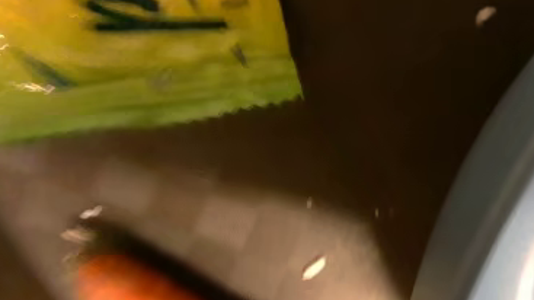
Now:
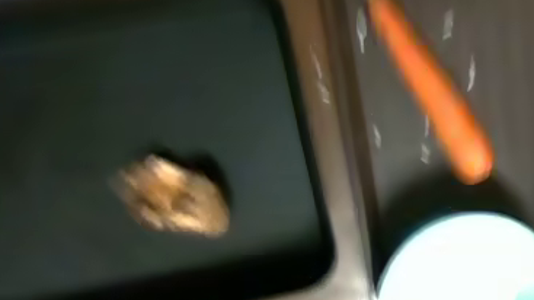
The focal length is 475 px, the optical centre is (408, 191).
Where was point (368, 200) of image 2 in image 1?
out of view
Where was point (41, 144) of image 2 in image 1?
out of view
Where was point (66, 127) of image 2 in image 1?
out of view
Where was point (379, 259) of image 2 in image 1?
out of view
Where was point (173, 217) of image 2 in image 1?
out of view
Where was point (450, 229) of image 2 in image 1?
out of view
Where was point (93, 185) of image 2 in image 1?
out of view
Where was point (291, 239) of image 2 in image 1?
out of view
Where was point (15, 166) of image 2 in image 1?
out of view
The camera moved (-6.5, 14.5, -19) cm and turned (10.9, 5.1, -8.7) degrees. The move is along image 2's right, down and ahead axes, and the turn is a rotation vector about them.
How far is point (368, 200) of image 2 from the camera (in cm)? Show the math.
Match in image 1: out of view, so can't triangulate
Depth ~ 32.3 cm
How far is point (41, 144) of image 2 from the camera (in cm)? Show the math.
Match in image 1: out of view, so can't triangulate
Depth ~ 28.4 cm
